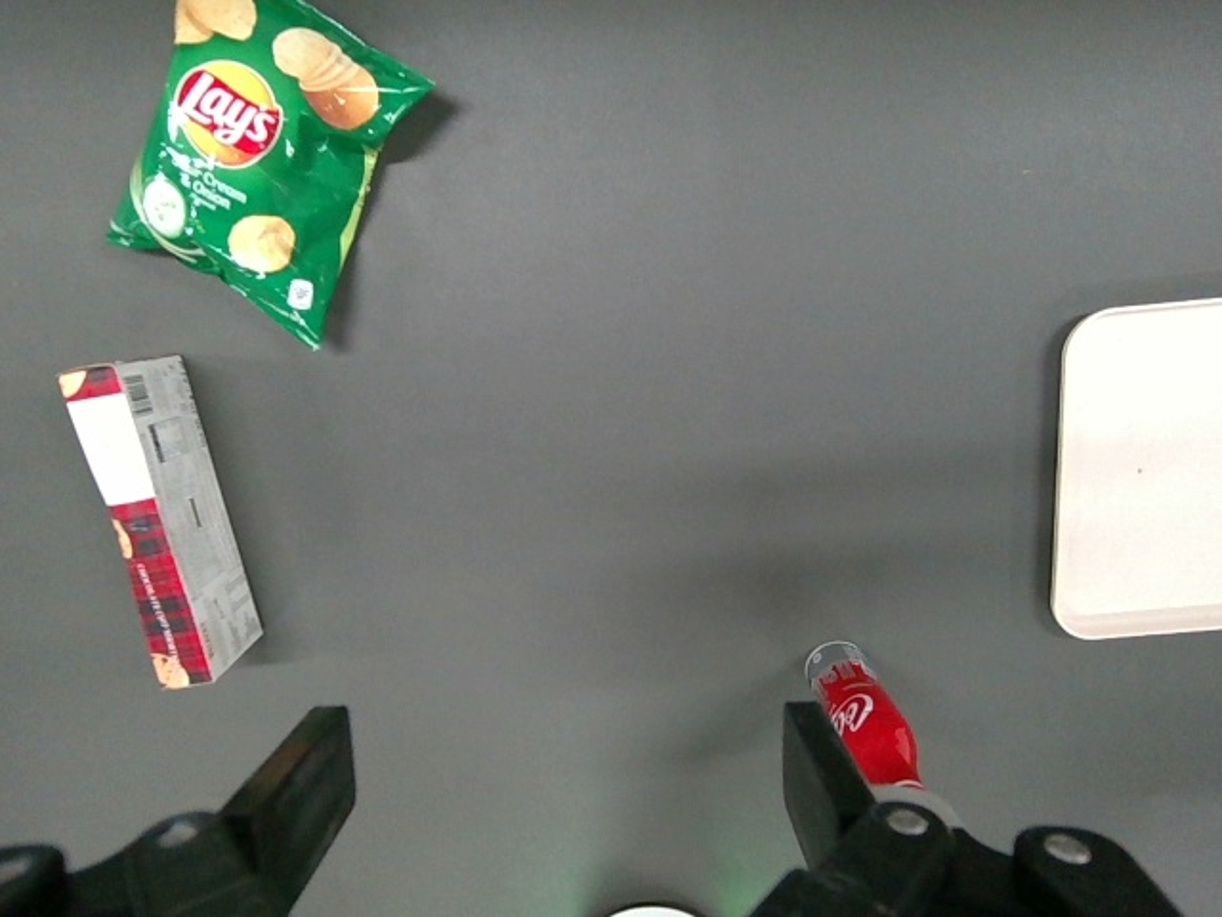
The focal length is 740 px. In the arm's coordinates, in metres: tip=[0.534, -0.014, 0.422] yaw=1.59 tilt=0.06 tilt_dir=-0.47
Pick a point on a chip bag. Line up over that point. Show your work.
Chip bag: at (252, 172)
Where the gripper would land: (611, 419)
Offset right in the image ≈ -0.222 m
Offset up in the image ≈ 0.171 m
Image right, in the arm's axes = (cos(yaw), sin(yaw)) = (cos(1.59), sin(1.59)) = (-0.019, 1.000)
Image up, in the arm's axes = (-sin(yaw), cos(yaw)) = (-1.000, -0.019)
Move = offset right · image right + offset up · image up = -0.222 · (-0.019, 1.000) + 0.171 · (-1.000, -0.019) = (-0.167, -0.225) m
Goal = tip + move = (0.534, -0.014) + (-0.167, -0.225) = (0.367, -0.239) m
Distance to move = √((-0.167)² + (-0.225)²) = 0.280 m
Lined up before moving (within 0.02 m)? 0.280 ≥ 0.02, so no
